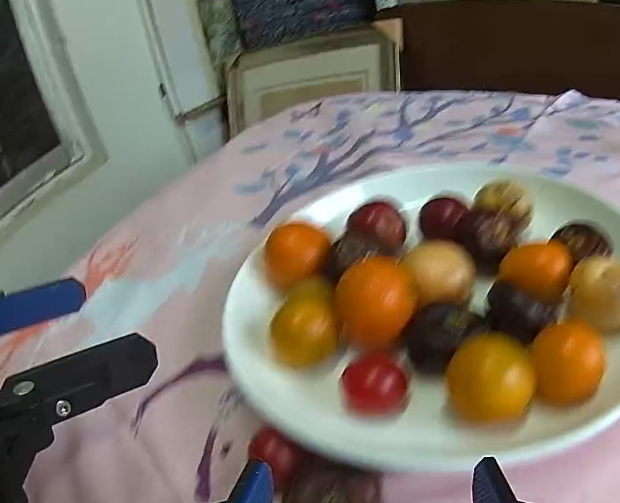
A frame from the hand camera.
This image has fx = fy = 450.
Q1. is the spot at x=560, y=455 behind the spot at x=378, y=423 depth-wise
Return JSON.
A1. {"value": false}

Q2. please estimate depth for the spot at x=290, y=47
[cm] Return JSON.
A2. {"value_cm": 141.1}

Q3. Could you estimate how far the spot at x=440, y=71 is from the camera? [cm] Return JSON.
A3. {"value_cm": 117.8}

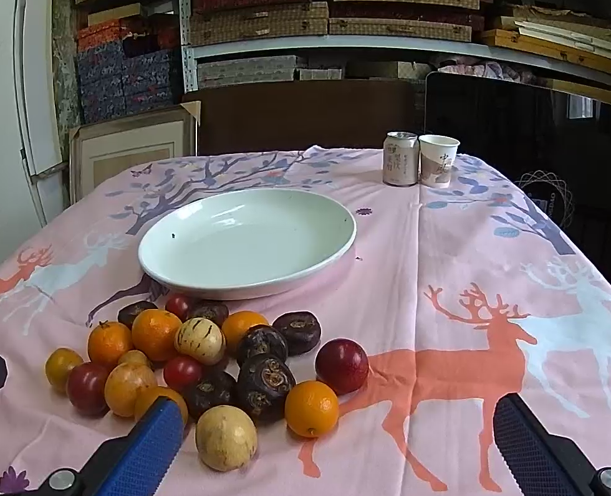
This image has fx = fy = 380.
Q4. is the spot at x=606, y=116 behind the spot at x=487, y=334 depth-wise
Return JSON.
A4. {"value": true}

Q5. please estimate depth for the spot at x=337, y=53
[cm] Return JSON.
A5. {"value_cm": 142.1}

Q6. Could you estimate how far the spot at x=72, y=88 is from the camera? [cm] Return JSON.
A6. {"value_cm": 148.3}

